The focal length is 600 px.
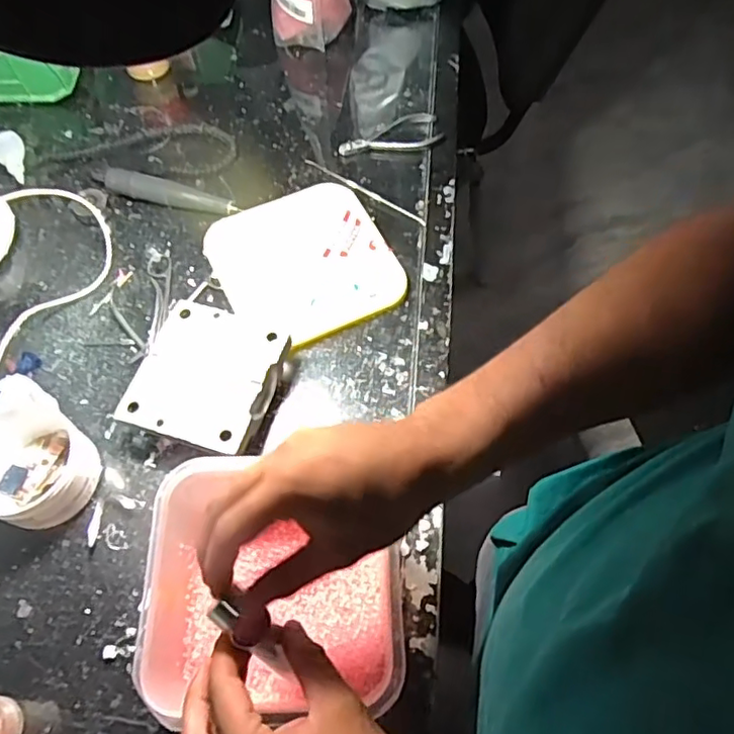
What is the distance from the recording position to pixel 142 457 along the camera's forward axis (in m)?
0.55

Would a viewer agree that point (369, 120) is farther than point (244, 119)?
Yes

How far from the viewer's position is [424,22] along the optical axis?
86.0cm

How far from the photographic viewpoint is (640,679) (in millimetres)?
203

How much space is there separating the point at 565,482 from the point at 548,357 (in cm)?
13.7

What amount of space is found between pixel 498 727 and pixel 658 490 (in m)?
0.13

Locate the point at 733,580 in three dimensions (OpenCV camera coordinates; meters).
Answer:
(0.112, 0.065, 0.184)

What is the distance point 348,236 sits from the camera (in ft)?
2.16

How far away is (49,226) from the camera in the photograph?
26.61 inches

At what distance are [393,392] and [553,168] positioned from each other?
1444mm

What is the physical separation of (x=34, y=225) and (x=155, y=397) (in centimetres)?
30.5

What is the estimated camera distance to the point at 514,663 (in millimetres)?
274

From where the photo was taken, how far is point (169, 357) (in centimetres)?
54.7

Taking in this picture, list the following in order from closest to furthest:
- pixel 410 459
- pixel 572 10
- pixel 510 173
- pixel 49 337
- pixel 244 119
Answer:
pixel 410 459 → pixel 49 337 → pixel 244 119 → pixel 572 10 → pixel 510 173

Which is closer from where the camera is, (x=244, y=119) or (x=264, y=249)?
(x=264, y=249)

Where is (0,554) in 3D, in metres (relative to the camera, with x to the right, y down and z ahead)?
(-0.310, 0.159, 0.510)

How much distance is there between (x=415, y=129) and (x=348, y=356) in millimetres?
331

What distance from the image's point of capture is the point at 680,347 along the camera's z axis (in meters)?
0.34

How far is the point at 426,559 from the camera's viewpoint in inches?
20.03

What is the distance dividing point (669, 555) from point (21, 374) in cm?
56.5

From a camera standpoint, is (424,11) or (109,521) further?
(424,11)

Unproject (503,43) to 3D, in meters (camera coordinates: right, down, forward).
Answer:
(0.368, -0.869, 1.619)

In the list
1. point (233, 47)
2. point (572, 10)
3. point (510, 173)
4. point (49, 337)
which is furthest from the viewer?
point (510, 173)
